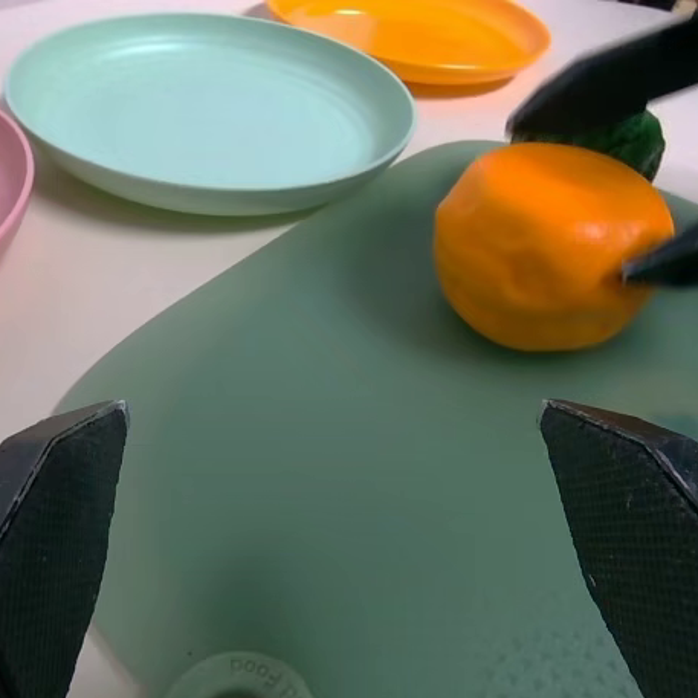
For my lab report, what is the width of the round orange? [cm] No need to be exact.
6
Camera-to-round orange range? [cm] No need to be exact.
18
